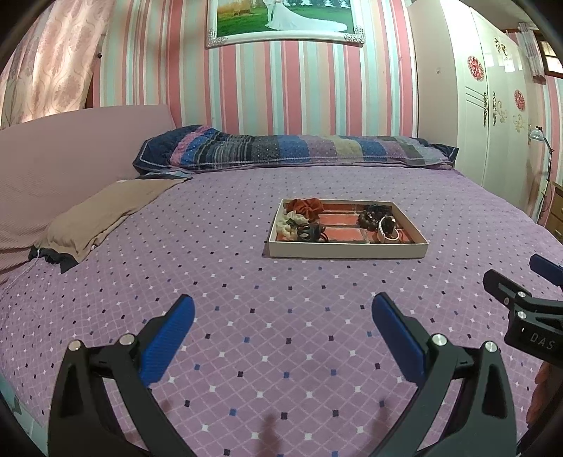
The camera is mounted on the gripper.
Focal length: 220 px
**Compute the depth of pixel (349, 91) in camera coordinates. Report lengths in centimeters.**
149.1

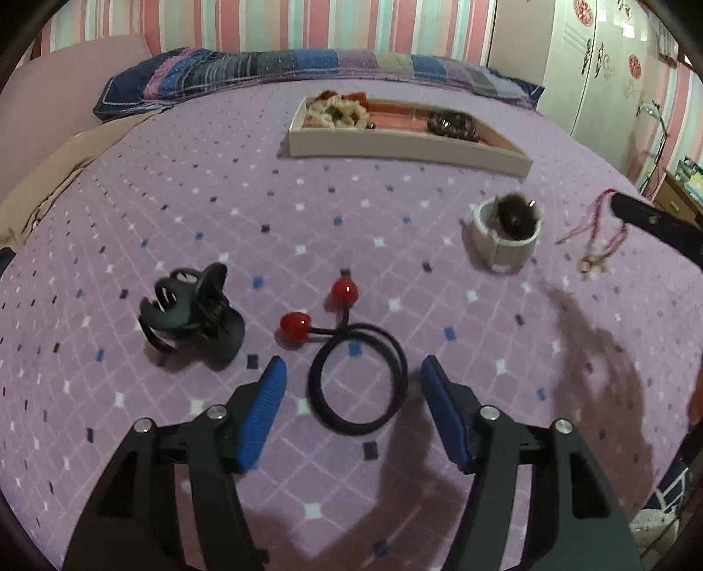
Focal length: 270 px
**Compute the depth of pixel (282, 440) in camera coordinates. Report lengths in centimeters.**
10.1

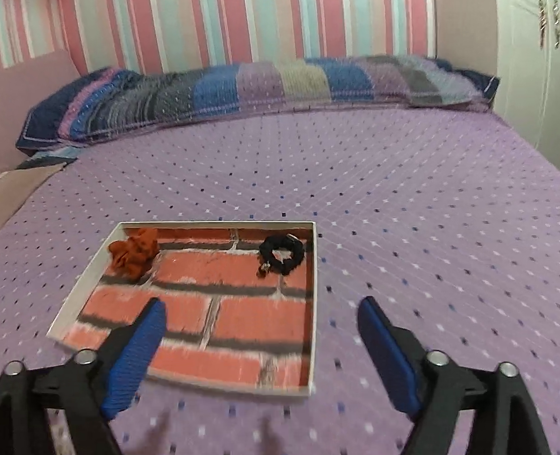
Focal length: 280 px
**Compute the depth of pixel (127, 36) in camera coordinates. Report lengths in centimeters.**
117.9

